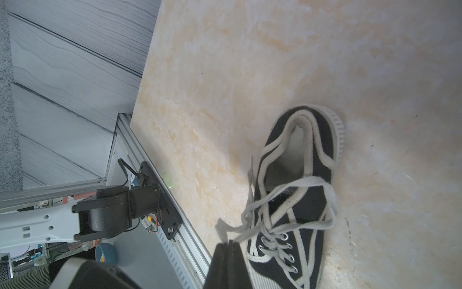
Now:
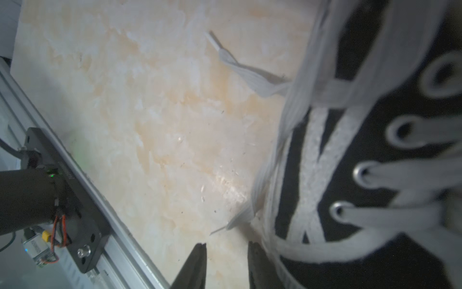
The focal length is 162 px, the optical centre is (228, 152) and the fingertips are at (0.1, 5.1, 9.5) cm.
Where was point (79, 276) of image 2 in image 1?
[166, 241]
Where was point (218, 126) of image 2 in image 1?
[231, 186]
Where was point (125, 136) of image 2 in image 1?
[190, 178]
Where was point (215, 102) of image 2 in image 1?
[231, 175]
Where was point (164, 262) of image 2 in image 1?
[206, 241]
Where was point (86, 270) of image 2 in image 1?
[170, 238]
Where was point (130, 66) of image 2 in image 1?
[194, 146]
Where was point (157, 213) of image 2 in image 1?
[204, 217]
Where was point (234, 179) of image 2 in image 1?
[237, 210]
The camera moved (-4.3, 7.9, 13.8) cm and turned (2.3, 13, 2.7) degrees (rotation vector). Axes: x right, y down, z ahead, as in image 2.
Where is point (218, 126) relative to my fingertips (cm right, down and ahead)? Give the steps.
Same point in image 1: (231, 186)
Lens distortion: small, but non-square pixels can throw off triangulation
Estimated depth ~ 11.7 cm
Right of the camera = (x - centre x) * depth / focal length = (218 - 228) * 11.7 / 162 = -0.7 cm
Down from the camera = (y - centre y) * depth / focal length = (126 - 152) * 11.7 / 162 = -1.9 cm
Offset = (right, down, depth) - fingertips = (-0.7, -1.9, 11.7) - (0.1, 5.1, 9.5) = (-0.8, -7.0, 2.2) cm
Between the fingers? no
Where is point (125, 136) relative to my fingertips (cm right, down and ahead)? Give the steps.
Same point in image 1: (190, 178)
Lens distortion: small, but non-square pixels can throw off triangulation
Estimated depth ~ 15.7 cm
Right of the camera = (x - centre x) * depth / focal length = (125 - 228) * 15.7 / 162 = -10.0 cm
Down from the camera = (y - centre y) * depth / focal length = (136 - 152) * 15.7 / 162 = -1.6 cm
Offset = (right, down, depth) - fingertips = (-10.0, -1.6, 15.7) - (0.1, 5.1, 9.5) = (-10.1, -6.7, 6.2) cm
Between the fingers? no
